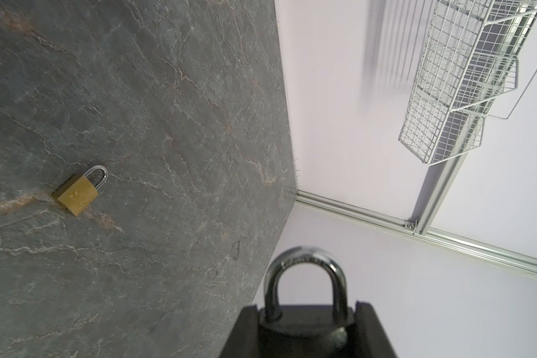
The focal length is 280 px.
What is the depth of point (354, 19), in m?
0.51
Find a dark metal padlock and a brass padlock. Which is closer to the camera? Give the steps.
Dark metal padlock: pixel (305, 346), depth: about 7.6 cm
Brass padlock: pixel (76, 193), depth: about 22.9 cm
Depths: 7.6 < 22.9
Closer to the camera: dark metal padlock
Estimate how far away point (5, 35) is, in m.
0.18
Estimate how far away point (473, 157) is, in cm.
59.3
